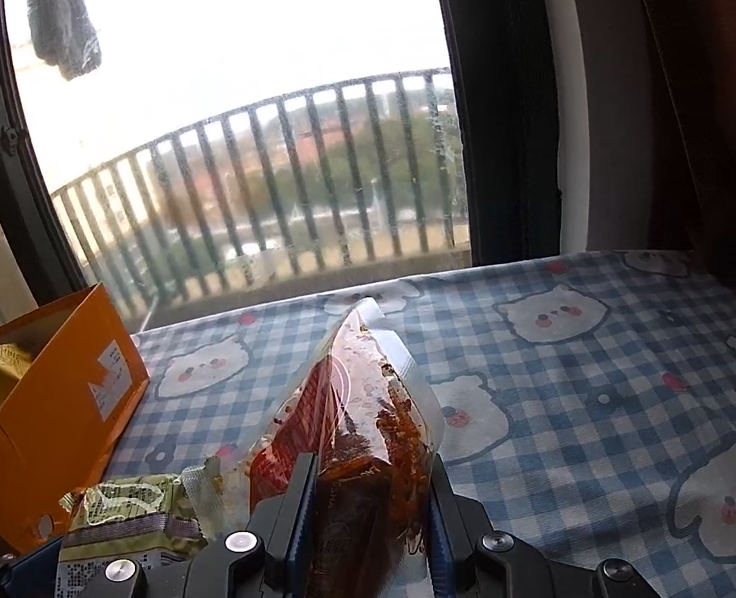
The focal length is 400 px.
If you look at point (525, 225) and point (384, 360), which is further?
point (525, 225)

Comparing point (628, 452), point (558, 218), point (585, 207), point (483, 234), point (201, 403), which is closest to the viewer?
point (628, 452)

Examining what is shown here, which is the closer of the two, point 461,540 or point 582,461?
point 461,540

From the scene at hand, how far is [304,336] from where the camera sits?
37.1cm

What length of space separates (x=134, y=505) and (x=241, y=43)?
612 mm

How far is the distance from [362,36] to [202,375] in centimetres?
52.4

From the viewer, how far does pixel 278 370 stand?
333mm

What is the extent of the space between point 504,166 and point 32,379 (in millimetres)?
568

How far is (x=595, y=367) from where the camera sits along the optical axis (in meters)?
0.265

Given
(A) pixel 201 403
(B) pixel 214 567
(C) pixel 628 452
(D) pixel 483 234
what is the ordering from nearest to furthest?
(B) pixel 214 567, (C) pixel 628 452, (A) pixel 201 403, (D) pixel 483 234

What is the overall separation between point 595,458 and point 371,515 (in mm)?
179

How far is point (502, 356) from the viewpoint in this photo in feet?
0.975

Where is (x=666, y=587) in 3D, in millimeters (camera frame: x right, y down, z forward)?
(149, 132, 115)

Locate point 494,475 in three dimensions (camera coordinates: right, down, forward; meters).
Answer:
(0.074, 0.099, 0.206)

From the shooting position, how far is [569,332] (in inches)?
12.04

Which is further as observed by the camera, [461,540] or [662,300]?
[662,300]

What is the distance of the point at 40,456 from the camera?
0.610ft

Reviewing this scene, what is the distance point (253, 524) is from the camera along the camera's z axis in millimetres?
76

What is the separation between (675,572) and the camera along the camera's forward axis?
0.396 feet

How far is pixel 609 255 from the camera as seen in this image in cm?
39.1

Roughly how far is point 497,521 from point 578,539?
46mm

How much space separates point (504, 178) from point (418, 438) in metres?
0.501

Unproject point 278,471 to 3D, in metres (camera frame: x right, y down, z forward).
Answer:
(-0.033, 0.062, 0.134)
